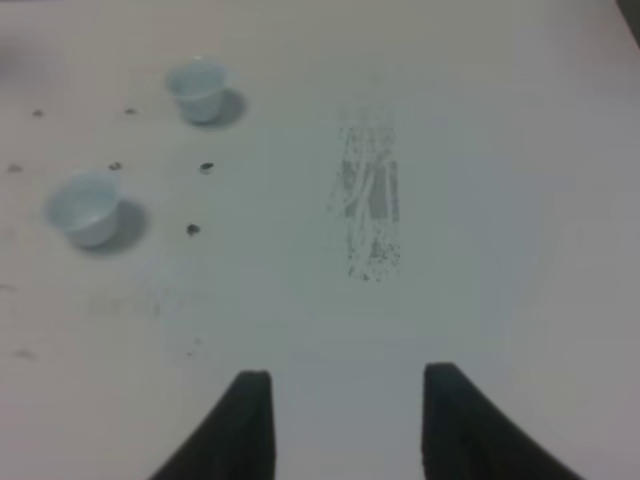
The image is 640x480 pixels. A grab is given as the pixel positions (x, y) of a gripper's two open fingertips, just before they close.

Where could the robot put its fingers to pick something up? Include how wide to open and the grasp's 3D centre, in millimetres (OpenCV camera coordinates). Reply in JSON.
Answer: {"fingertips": [[39, 245], [141, 202]], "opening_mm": 78, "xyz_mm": [-170, -16, 456]}

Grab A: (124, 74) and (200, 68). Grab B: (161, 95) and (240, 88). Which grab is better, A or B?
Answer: B

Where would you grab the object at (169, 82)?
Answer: [[157, 110], [243, 95]]

